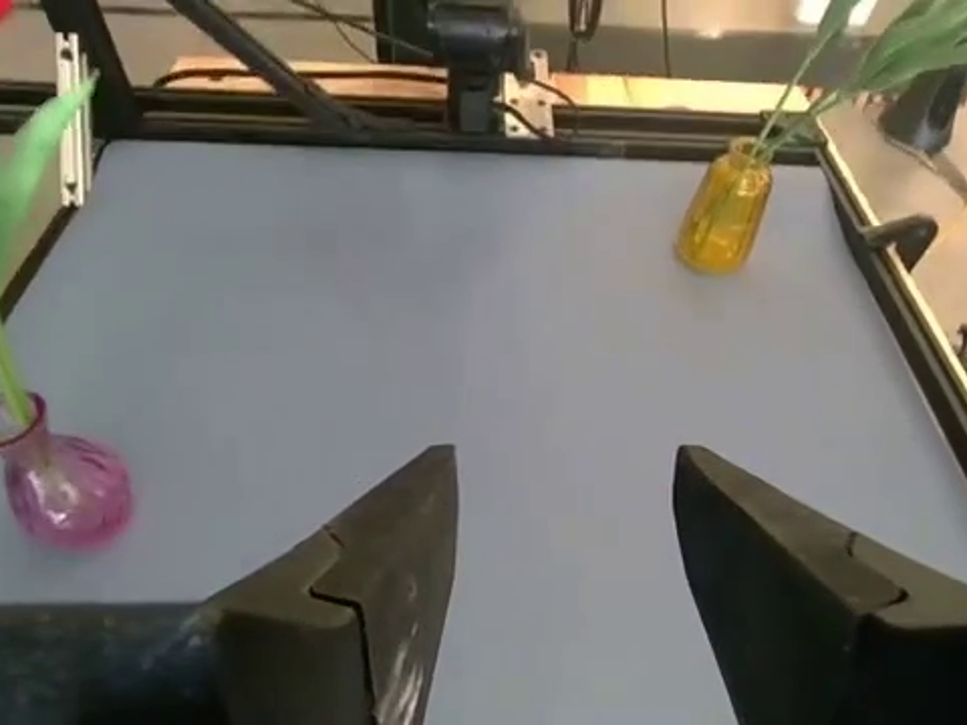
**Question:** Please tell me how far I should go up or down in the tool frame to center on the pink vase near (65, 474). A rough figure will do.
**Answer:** Down 12 cm.

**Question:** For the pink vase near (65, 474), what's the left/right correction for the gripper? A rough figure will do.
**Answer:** Left 25 cm.

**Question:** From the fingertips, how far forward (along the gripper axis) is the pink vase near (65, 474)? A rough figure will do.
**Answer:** 22 cm.

